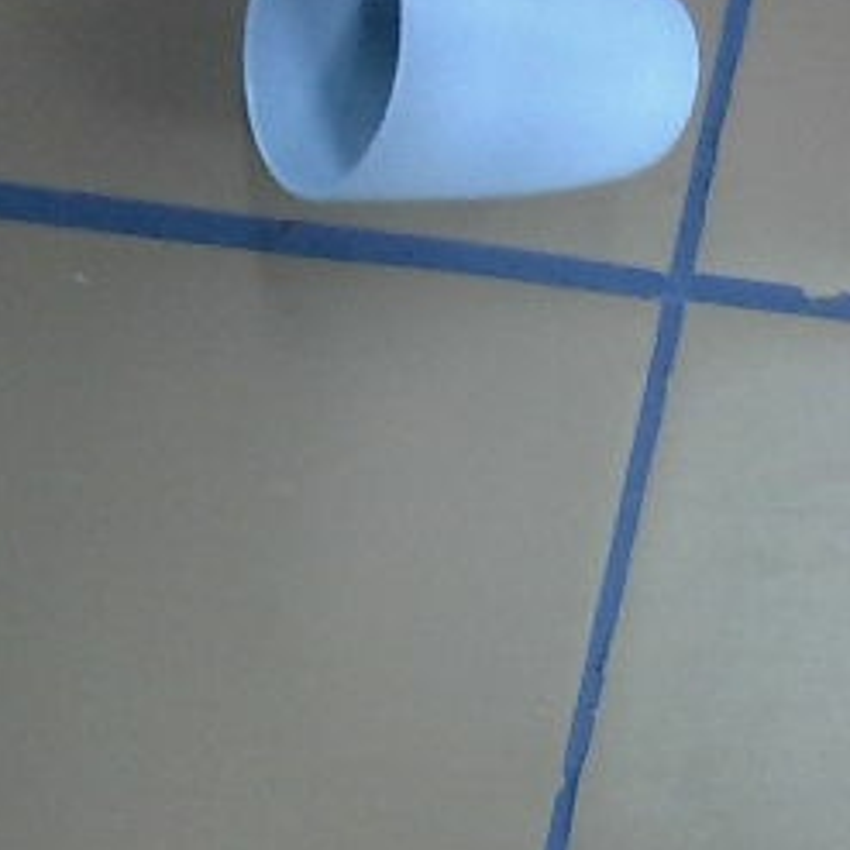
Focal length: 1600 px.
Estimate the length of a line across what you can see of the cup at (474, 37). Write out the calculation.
Physical span ≈ 12.3 cm
Edge pixels: (246, 37), (693, 37)
Span in pixels = 693 - 246 = 447 px
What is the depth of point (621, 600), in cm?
53.5
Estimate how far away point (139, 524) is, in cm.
44.5
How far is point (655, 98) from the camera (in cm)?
43.0
